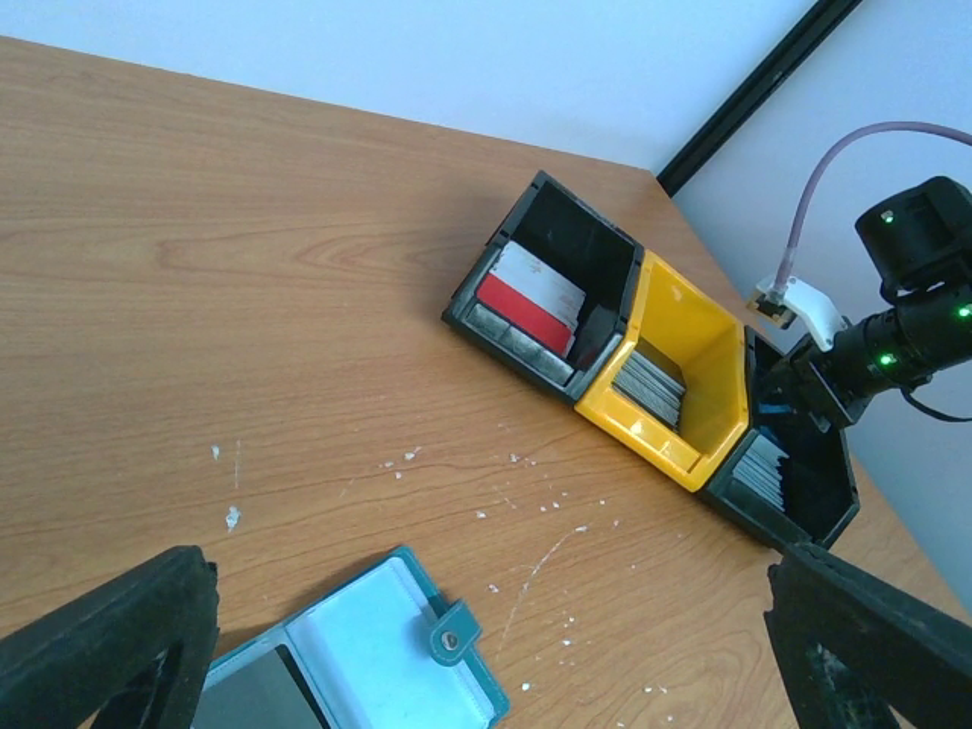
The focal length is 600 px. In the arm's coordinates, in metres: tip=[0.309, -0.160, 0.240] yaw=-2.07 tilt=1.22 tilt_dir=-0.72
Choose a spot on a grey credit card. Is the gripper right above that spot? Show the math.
Grey credit card: pixel (268, 694)
Where the gripper would land: below the picture
Offset right in the picture ≈ 0.013 m
Offset up in the picture ≈ 0.026 m
Picture right, in the arm's axes = (cos(yaw), sin(yaw)) = (cos(-2.07), sin(-2.07)) = (-0.479, -0.878)
Picture up, in the arm's axes = (-sin(yaw), cos(yaw)) = (0.878, -0.479)
Move = offset right × picture right + offset up × picture up = 0.013 × (-0.479, -0.878) + 0.026 × (0.878, -0.479) = (0.017, -0.024) m
Goal = tip + move = (0.309, -0.160) + (0.017, -0.024) = (0.326, -0.184) m
Length of the move = √(0.017² + (-0.024)²) = 0.029 m
Lined up (within 0.02 m)? 0.029 ≥ 0.02, so no
